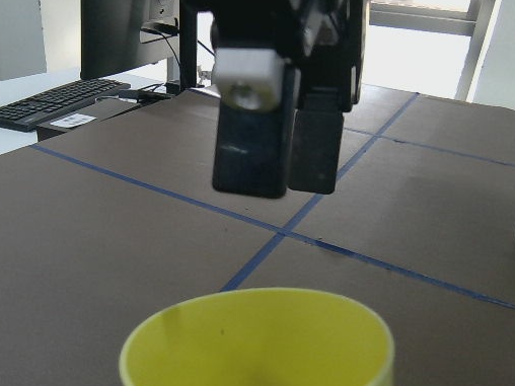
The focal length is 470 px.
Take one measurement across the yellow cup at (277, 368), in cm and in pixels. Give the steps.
Real size ~ 7.7 cm
Opposite edges: (120, 368), (391, 368)
Size in pixels = 391 - 120 = 271 px
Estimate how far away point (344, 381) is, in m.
0.151
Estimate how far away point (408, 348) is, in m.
0.364
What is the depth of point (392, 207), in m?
0.579
